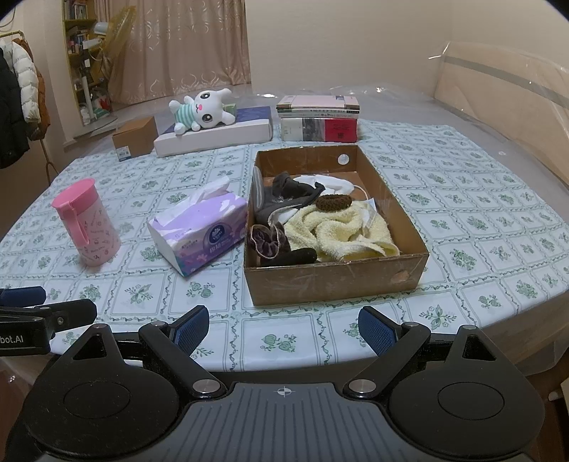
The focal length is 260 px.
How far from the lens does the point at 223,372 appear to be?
0.257 metres

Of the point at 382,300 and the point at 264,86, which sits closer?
the point at 382,300

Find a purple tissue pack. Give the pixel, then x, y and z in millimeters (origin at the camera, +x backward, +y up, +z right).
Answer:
(201, 231), at (-342, 18, -110)

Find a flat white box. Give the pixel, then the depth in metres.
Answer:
(217,133), 0.700 metres

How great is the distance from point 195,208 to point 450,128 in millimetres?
1048

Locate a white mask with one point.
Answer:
(334, 183)

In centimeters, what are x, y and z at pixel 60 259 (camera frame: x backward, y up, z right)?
(-40.1, -2.9, -46.0)

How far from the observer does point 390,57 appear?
4.090ft

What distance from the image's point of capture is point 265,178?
55.5 cm

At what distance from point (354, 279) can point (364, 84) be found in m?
1.553

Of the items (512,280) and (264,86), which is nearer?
(512,280)

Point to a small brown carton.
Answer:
(135, 140)

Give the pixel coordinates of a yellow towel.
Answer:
[338,227]

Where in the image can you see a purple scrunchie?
(269,240)

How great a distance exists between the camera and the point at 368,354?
0.259 metres

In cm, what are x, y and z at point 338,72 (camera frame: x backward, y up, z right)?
(-132.7, 103.2, 32.0)

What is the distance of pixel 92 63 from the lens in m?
1.249

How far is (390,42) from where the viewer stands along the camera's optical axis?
3.859 feet

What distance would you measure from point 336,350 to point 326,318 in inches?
1.76

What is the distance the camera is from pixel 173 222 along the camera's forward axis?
13.47 inches

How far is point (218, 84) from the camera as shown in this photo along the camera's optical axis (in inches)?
76.74

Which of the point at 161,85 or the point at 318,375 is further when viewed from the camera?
the point at 161,85

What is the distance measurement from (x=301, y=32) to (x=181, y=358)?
1.657 m
